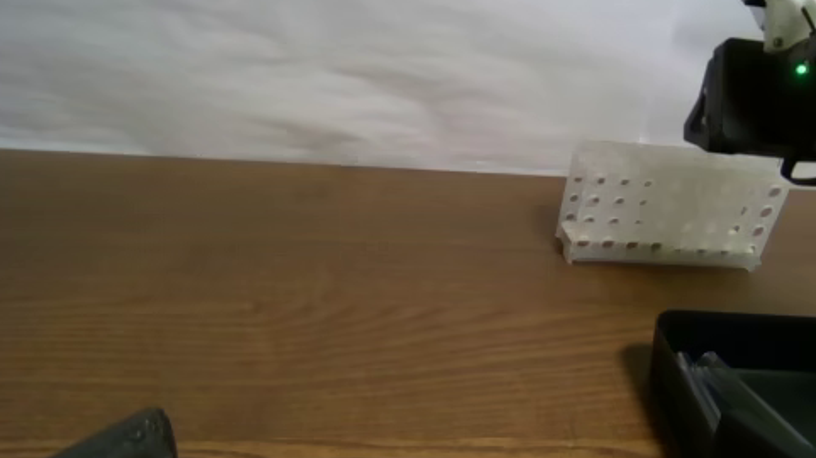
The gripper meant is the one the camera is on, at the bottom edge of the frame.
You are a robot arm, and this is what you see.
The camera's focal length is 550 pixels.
<question>What is the projected distance from the fingertips to the perforated white rack at pixel (676, 212) along the approach direction?</question>
<answer>14.7 in</answer>
<question>Operator check: the perforated white rack at pixel (676, 212) left or right of TCP?</question>
<answer>Right</answer>
